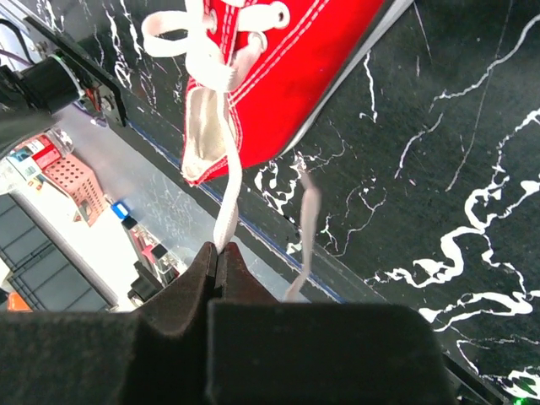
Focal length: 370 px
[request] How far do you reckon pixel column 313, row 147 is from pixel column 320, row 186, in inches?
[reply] 1.4
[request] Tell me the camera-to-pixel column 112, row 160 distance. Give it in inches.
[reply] 25.5
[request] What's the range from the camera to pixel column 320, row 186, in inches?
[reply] 11.2
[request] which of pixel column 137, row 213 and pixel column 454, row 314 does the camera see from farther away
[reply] pixel column 137, row 213
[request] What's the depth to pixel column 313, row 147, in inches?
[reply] 10.3
